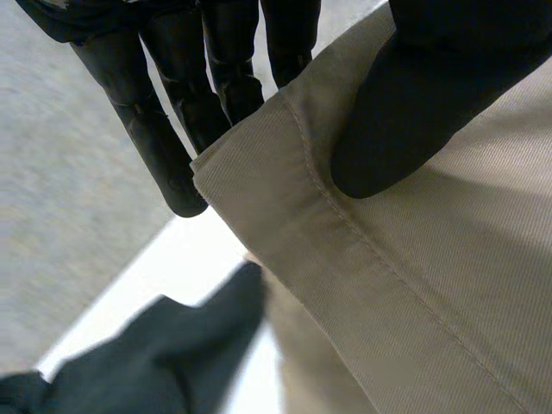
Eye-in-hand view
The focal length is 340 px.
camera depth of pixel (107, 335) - 48 centimetres.
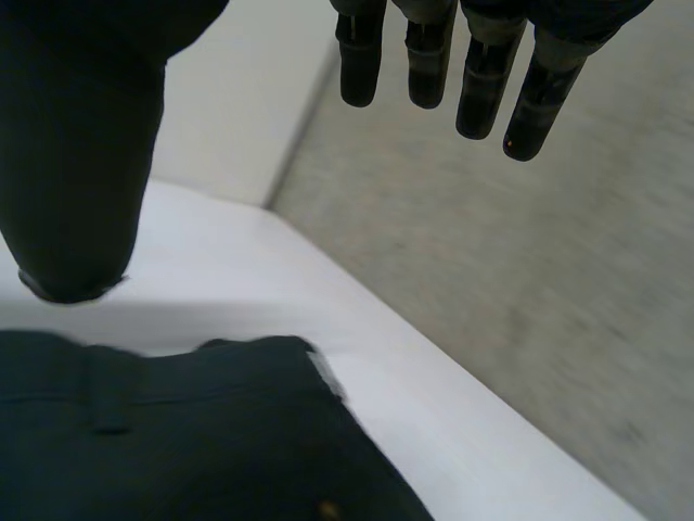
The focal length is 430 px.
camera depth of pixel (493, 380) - 63 centimetres.
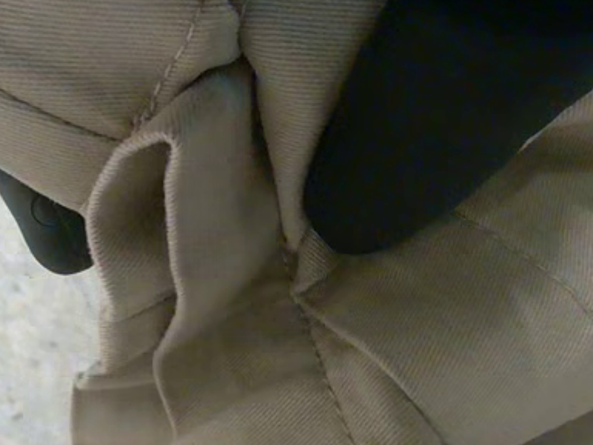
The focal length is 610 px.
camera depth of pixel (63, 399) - 67 centimetres.
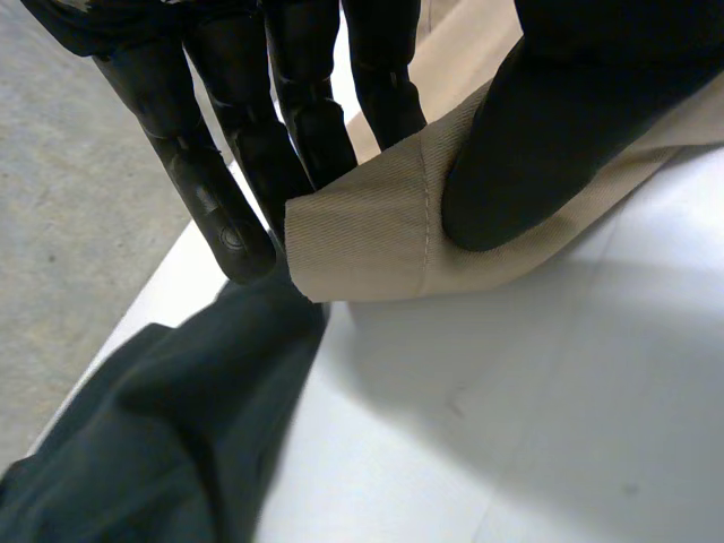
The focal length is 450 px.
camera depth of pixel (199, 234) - 51 centimetres.
